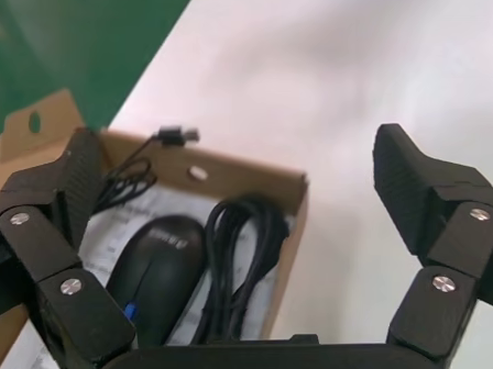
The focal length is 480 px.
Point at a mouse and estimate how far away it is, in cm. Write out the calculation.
Pixel: (161, 263)
Edge pixels: (120, 256), (192, 295)
Apparent span = sqrt((192 - 120)^2 + (295 - 256)^2) = 82 px
Actual span: about 5.7 cm
Depth = focal length * actual span / apparent span = 480 * 5.7 / 82 = 33.4 cm
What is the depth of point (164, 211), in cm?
39.8
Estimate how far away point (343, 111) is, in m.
0.432
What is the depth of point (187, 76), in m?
0.511
